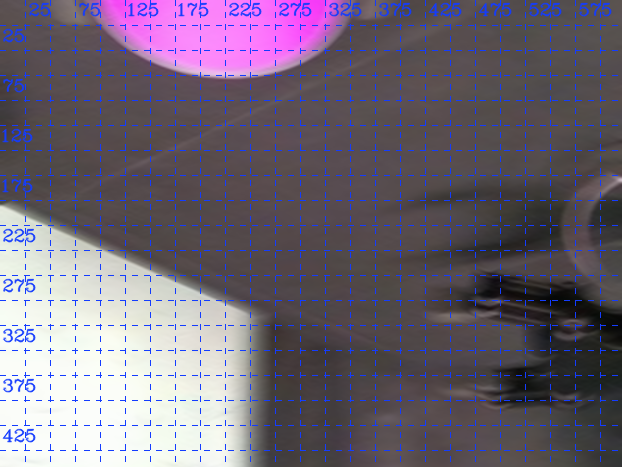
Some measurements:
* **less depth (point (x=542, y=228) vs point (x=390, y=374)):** Point (x=542, y=228).
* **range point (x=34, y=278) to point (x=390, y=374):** 48 cm.
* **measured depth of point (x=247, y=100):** 33 cm.
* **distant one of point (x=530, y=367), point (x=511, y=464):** Point (x=511, y=464).
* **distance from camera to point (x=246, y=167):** 39 cm.
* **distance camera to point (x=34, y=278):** 75 cm.
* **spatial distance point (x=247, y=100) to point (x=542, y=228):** 25 cm.
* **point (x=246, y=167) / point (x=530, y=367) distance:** 21 cm.
